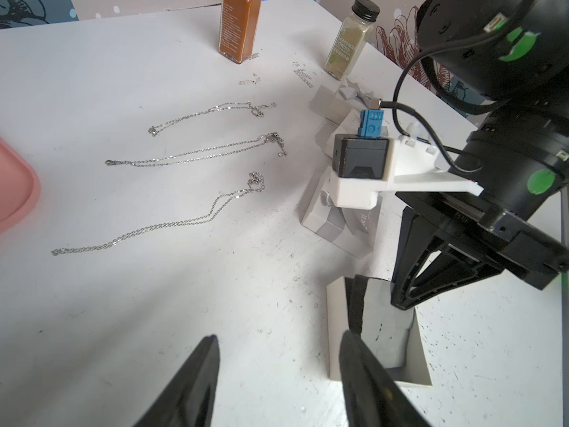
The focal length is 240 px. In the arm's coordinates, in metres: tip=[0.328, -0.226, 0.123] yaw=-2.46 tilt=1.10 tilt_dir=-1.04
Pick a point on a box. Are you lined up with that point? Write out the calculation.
Box: pixel (360, 310)
Going straight down, the gripper lands at: (239, 365)
Gap right in the image ≈ 0.092 m
Gap up in the image ≈ 0.035 m
Image right, in the arm's axes = (cos(yaw), sin(yaw)) = (cos(-2.46), sin(-2.46)) = (-0.777, -0.630)
Image up, in the arm's axes = (-sin(yaw), cos(yaw)) = (0.630, -0.777)
Move = gap right · image right + gap up · image up = 0.092 · (-0.777, -0.630) + 0.035 · (0.630, -0.777) = (-0.049, -0.085) m
Goal = tip + move = (0.328, -0.226) + (-0.049, -0.085) = (0.279, -0.311) m
Length of the move = √((-0.049)² + (-0.085)²) = 0.098 m
Lined up (within 0.02 m)? 0.098 ≥ 0.02, so no
